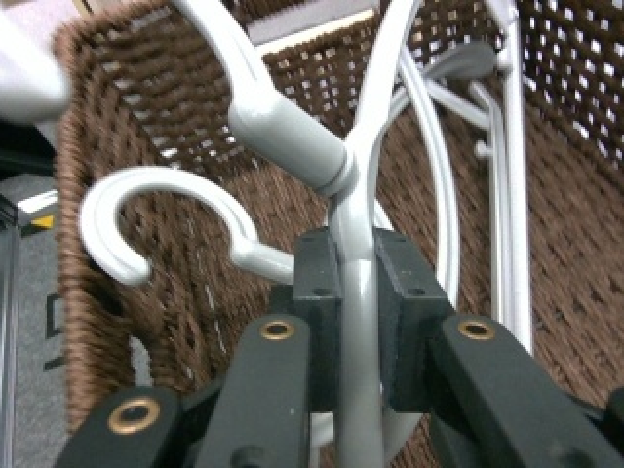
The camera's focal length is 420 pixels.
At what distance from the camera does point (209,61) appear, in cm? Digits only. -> 23.7
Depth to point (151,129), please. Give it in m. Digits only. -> 0.256
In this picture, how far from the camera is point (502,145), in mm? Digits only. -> 245
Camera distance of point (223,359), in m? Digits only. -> 0.221
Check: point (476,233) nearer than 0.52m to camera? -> yep
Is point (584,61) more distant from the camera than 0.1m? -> yep
